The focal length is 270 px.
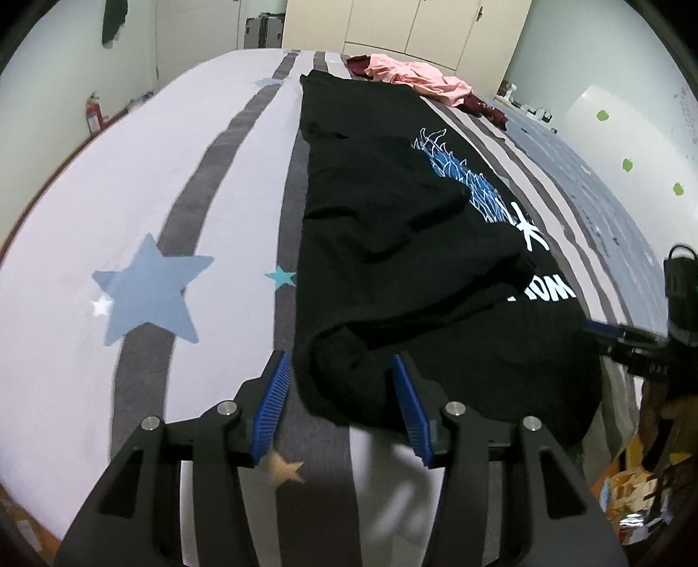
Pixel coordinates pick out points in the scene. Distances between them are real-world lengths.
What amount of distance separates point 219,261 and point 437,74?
2.793 ft

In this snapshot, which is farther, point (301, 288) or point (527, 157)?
point (527, 157)

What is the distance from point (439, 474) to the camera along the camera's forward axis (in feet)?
0.38

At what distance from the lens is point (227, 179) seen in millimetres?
220

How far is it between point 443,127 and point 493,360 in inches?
16.26

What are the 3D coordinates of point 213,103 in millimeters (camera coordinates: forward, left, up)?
(348, 227, 316)

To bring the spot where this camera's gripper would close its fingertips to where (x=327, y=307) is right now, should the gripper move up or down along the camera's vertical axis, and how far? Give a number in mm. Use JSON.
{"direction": "up", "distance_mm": 22}

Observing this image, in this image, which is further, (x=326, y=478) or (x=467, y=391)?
(x=467, y=391)

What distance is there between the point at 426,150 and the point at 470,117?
1.378ft

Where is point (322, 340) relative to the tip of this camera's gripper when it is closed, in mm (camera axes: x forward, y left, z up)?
(-5, 10, 8)

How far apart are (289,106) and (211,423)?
43.4cm

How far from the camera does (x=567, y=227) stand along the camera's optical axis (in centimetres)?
31.3

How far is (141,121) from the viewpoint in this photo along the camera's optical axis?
0.30 metres

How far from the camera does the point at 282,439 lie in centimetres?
11.7

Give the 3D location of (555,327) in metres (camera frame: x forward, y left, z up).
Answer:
(0.166, -0.174, -0.036)

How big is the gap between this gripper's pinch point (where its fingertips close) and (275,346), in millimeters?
39

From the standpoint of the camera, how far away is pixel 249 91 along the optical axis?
1.287 feet

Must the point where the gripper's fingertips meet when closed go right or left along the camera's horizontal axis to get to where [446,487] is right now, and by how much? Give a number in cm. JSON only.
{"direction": "right", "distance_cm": 2.4}

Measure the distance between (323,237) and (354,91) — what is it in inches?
16.71

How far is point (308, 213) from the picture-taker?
180mm

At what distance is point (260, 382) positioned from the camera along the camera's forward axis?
8.8 centimetres

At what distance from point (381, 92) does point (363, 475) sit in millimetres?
605

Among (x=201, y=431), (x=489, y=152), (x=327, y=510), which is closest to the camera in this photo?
(x=201, y=431)

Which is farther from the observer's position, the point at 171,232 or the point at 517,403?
the point at 171,232

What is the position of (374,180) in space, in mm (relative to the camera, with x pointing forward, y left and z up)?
(198, -25, 81)

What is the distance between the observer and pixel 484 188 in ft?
0.91

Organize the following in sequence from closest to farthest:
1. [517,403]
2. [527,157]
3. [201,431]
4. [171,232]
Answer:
1. [201,431]
2. [517,403]
3. [171,232]
4. [527,157]
